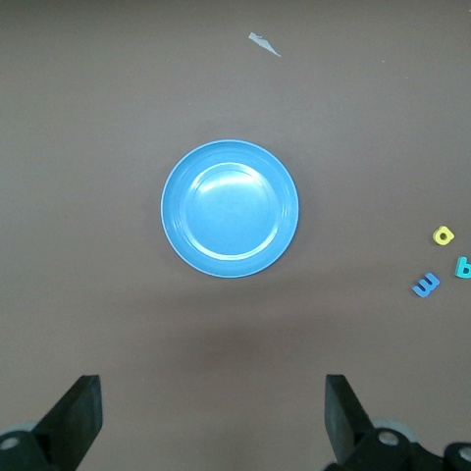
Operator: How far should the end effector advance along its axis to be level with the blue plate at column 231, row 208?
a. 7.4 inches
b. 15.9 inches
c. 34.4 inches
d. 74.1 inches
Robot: b
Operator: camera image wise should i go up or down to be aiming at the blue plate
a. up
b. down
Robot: a
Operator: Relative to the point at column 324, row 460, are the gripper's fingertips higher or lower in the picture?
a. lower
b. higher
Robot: b
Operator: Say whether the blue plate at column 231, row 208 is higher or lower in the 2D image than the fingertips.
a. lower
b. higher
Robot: b
